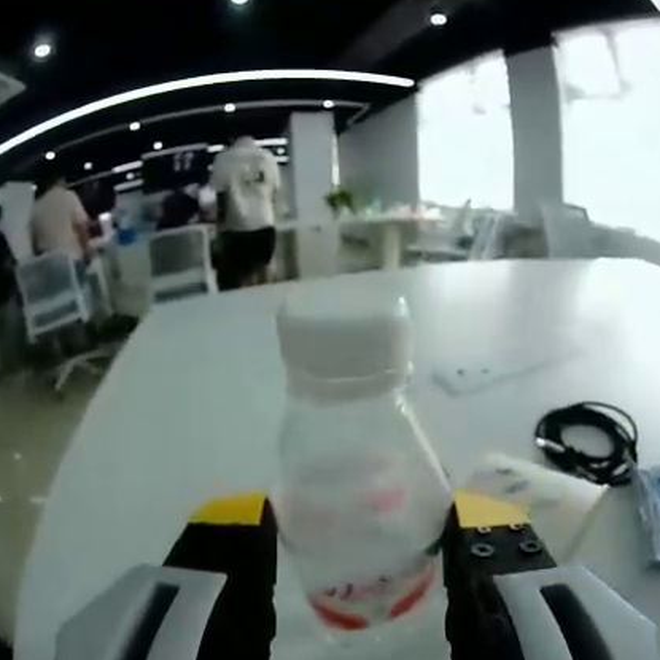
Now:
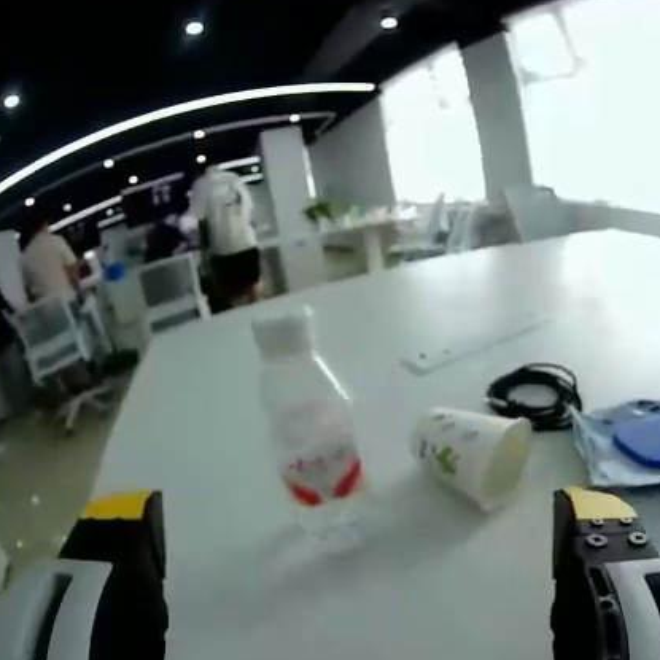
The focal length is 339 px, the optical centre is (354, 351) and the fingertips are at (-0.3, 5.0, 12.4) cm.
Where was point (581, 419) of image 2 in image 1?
[642, 476]
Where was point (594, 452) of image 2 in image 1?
[657, 519]
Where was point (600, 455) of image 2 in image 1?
out of view
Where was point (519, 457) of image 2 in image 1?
[579, 520]
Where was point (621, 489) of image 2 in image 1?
out of view
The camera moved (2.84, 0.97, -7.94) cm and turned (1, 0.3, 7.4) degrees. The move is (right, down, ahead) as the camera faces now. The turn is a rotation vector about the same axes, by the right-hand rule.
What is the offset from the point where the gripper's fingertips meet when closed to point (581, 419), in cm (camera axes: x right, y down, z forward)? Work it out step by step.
Match in image 1: (642, 476)
Lens distortion: too large to triangulate
Depth by eye ~ 26.3 cm
Right of the camera ~ 21.4 cm
Down from the camera ~ 6.3 cm
Offset = (right, down, depth) - fingertips = (21.4, 6.3, 26.3) - (-0.3, 5.0, 12.4) = (21.7, 1.3, 13.9) cm
Is that point where the fingertips would close? no
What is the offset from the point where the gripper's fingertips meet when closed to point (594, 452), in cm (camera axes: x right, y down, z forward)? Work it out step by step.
Match in image 1: (657, 519)
Lens distortion: too large to triangulate
Depth by eye ~ 22.4 cm
Right of the camera ~ 20.2 cm
Down from the camera ~ 8.5 cm
Offset = (right, down, depth) - fingertips = (20.2, 8.5, 22.4) - (-0.3, 5.0, 12.4) = (20.5, 3.5, 10.0) cm
Is that point where the fingertips would close? no
